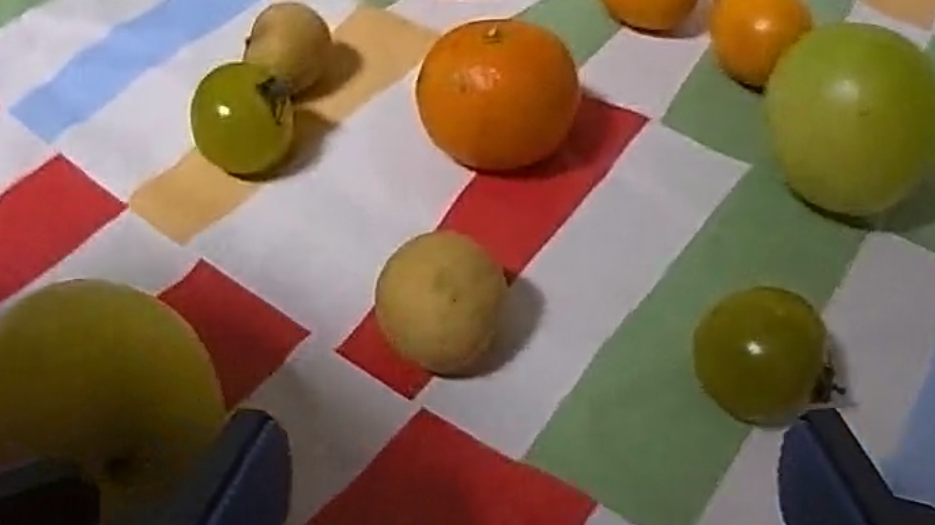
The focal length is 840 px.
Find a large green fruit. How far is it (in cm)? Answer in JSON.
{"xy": [858, 119], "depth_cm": 19.1}
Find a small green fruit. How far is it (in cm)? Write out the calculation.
Location: (758, 354)
Edge pixels: (703, 393), (820, 315)
Size in pixels = √((820 - 703)² + (393 - 315)²) = 141 px
Physical size ≈ 2.9 cm
Depth = focal length · physical size / size in pixels = 840 · 2.9 / 141 = 17.3 cm
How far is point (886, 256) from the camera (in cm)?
20.7
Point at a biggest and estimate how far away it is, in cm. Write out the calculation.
Location: (497, 93)
Edge pixels: (414, 96), (581, 96)
Size in pixels = 581 - 414 = 167 px
Physical size ≈ 4.3 cm
Depth = focal length · physical size / size in pixels = 840 · 4.3 / 167 = 21.6 cm
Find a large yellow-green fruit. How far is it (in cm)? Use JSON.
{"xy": [94, 384], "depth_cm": 12.2}
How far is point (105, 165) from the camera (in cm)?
21.4
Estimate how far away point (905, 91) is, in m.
0.189
